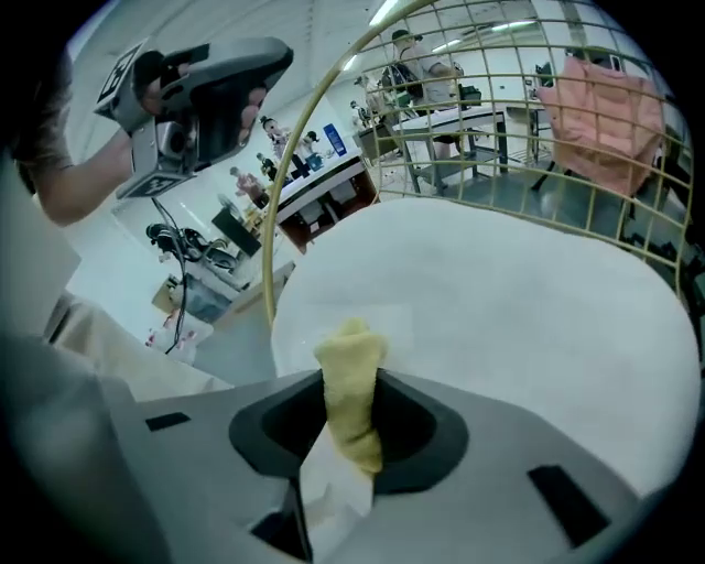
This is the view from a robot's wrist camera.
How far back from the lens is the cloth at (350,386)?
Around 0.093 meters
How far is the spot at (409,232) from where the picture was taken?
Around 0.177 meters
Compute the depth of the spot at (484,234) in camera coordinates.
Around 0.148 meters
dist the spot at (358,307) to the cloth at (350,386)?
Around 0.075 meters
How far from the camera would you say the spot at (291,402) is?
Around 0.070 meters
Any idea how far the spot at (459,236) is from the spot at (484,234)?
Around 0.029 meters
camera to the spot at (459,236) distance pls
Around 0.158 meters
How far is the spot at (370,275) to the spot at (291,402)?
Around 0.128 meters
